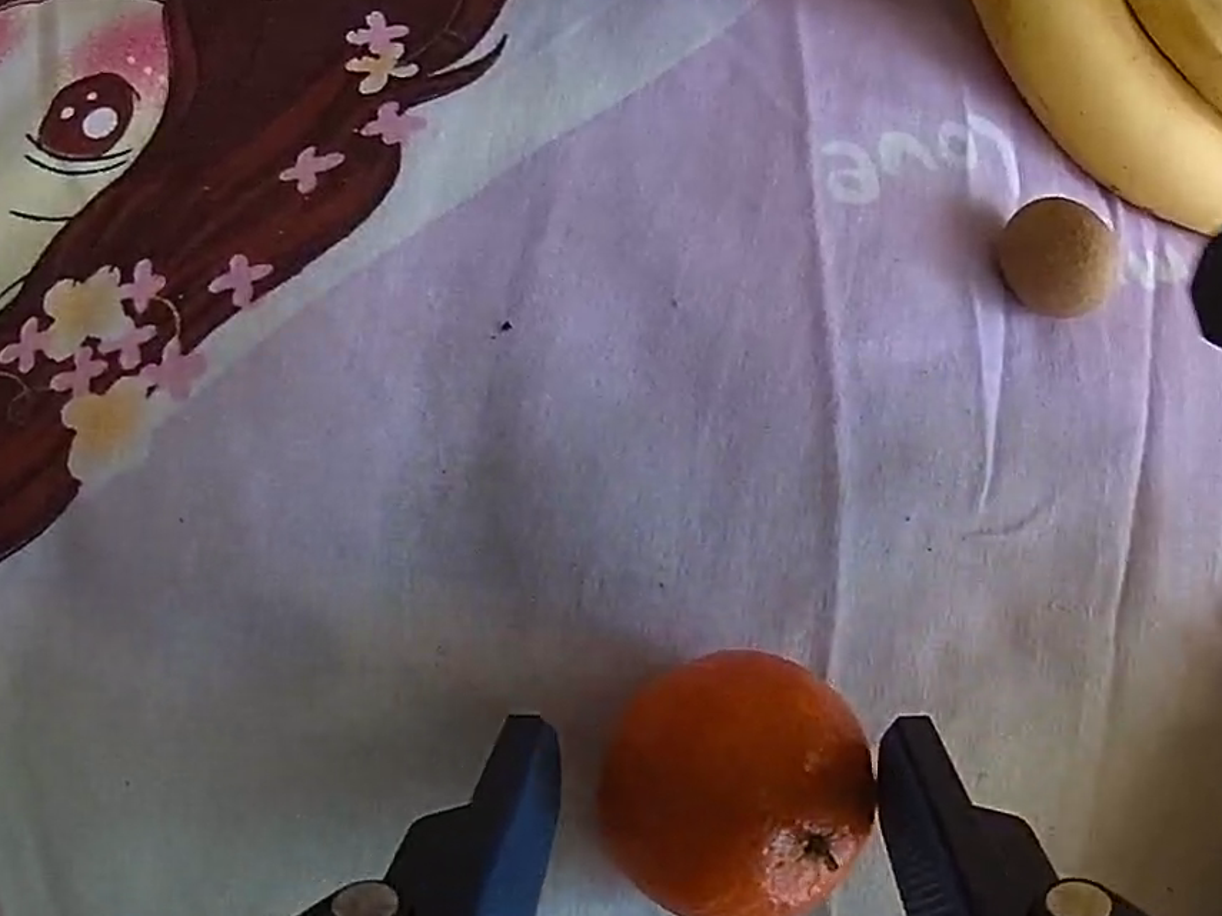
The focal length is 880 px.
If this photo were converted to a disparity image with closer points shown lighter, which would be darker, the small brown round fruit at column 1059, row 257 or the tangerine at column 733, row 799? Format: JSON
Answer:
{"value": "the small brown round fruit"}
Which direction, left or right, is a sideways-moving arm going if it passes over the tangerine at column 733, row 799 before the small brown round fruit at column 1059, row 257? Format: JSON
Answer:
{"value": "right"}
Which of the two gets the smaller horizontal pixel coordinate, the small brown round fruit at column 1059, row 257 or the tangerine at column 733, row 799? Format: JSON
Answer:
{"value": "the tangerine"}
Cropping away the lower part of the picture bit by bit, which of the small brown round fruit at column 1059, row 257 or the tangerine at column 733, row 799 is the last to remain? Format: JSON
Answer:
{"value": "the small brown round fruit"}
